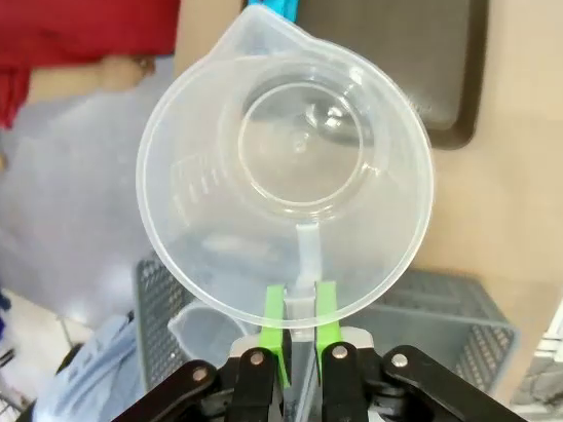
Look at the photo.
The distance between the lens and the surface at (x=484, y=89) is 15.4 inches.
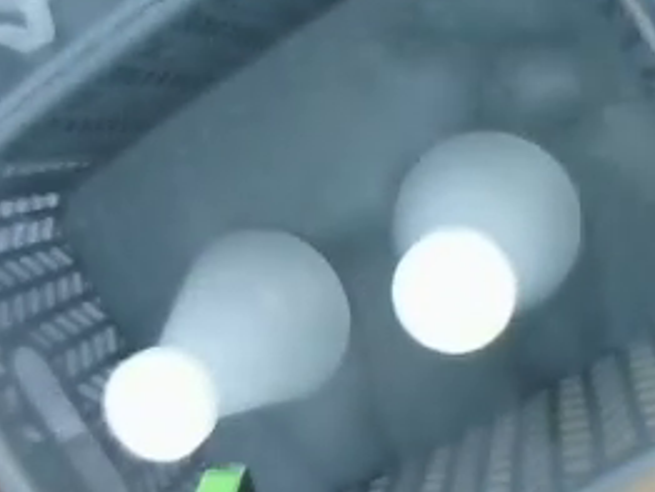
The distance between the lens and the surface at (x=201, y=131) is 17.1 inches.
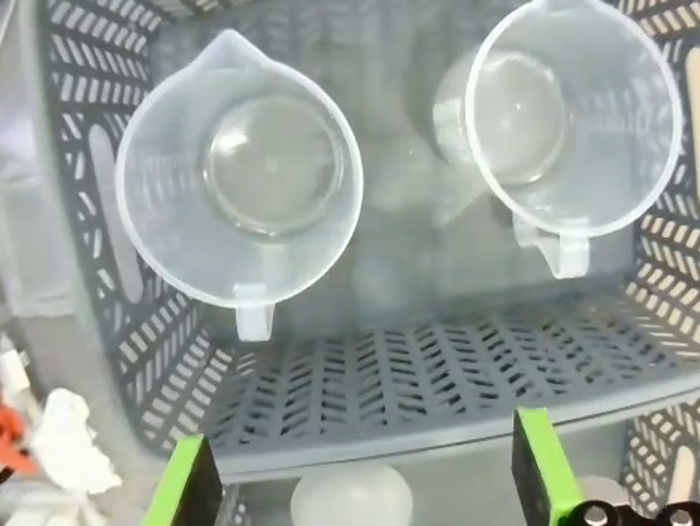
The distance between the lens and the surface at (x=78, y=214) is 7.8 inches.
